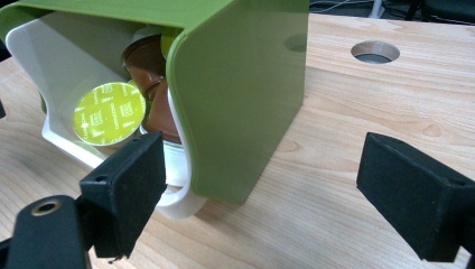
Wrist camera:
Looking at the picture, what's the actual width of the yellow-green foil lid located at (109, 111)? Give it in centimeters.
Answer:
Around 5.0 centimeters
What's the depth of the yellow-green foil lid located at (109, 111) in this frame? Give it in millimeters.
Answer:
Around 174 millimeters
